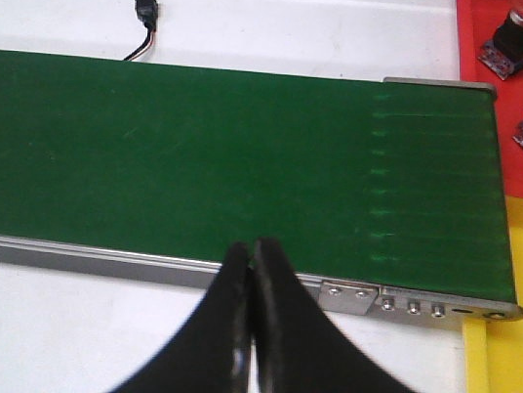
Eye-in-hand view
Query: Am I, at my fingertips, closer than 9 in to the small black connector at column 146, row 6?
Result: No.
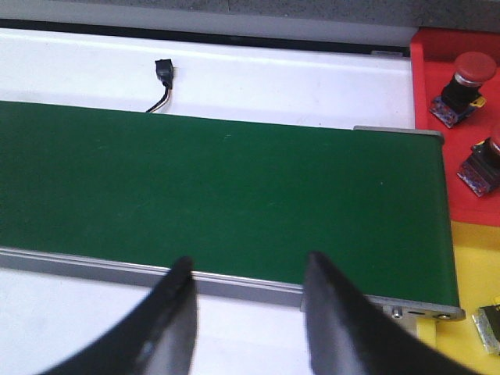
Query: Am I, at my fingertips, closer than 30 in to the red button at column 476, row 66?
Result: Yes.
